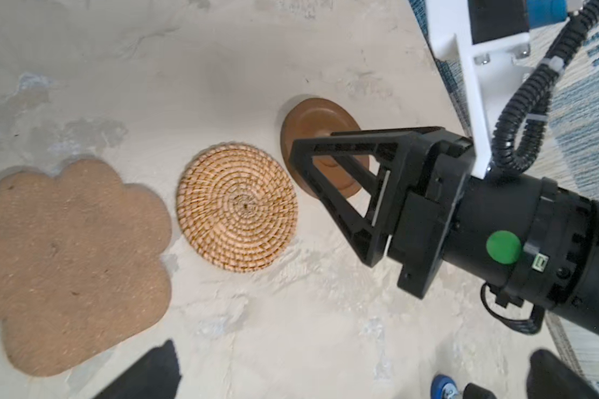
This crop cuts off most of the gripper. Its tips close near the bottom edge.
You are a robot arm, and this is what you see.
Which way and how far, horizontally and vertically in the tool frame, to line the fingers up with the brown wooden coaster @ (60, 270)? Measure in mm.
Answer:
184mm left and 74mm down
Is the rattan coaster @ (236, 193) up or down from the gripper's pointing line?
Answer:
down
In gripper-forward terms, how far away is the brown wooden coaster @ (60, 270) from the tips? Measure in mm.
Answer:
120mm
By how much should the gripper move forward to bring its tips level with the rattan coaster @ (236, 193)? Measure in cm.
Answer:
21.4cm
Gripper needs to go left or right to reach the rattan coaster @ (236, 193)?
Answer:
left
